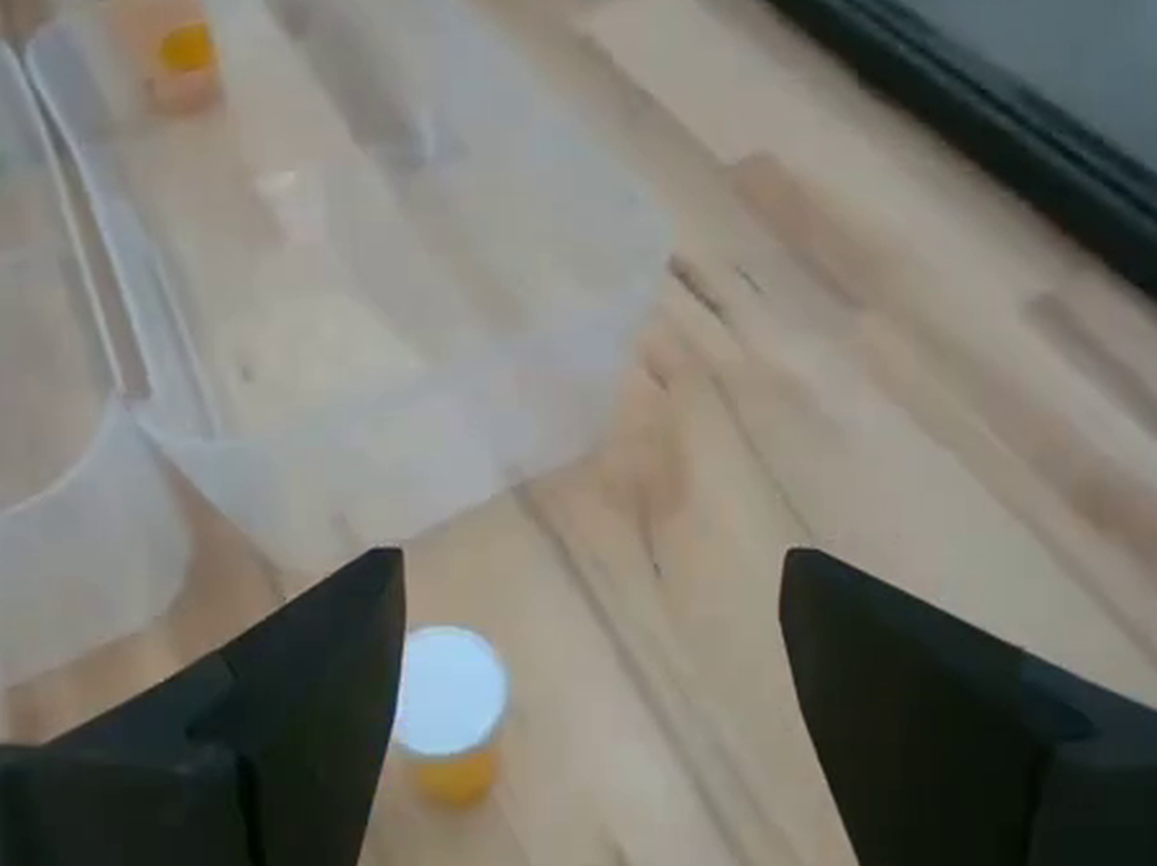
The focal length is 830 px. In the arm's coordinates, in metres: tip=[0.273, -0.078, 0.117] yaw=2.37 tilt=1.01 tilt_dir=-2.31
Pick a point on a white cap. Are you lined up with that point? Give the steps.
White cap: at (453, 673)
Where the gripper would land if lowered straight down: (553, 802)
Gap right in the picture ≈ -0.022 m
Gap up in the picture ≈ 0.011 m
Picture right, in the arm's axes = (cos(yaw), sin(yaw)) = (cos(2.37), sin(2.37)) = (-0.717, 0.697)
Picture up, in the arm's axes = (-sin(yaw), cos(yaw)) = (-0.697, -0.717)
Move = gap right · picture right + gap up · picture up = -0.022 · (-0.717, 0.697) + 0.011 · (-0.697, -0.717) = (0.008, -0.023) m
Goal = tip + move = (0.273, -0.078) + (0.008, -0.023) = (0.281, -0.101) m
Distance to move = √(0.008² + (-0.023)²) = 0.024 m
Lined up (within 0.02 m)? 0.024 ≥ 0.02, so no
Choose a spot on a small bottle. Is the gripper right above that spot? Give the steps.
Small bottle: at (159, 16)
Where the gripper would land if lowered straight down: (553, 802)
Gap right in the picture ≈ -0.158 m
Gap up in the picture ≈ 0.297 m
Picture right, in the arm's axes = (cos(yaw), sin(yaw)) = (cos(2.37), sin(2.37)) = (-0.717, 0.697)
Picture up, in the arm's axes = (-sin(yaw), cos(yaw)) = (-0.697, -0.717)
Move = gap right · picture right + gap up · picture up = -0.158 · (-0.717, 0.697) + 0.297 · (-0.697, -0.717) = (-0.094, -0.323) m
Goal = tip + move = (0.273, -0.078) + (-0.094, -0.323) = (0.179, -0.401) m
Distance to move = √((-0.094)² + (-0.323)²) = 0.336 m
Lined up (within 0.02 m)? 0.336 ≥ 0.02, so no
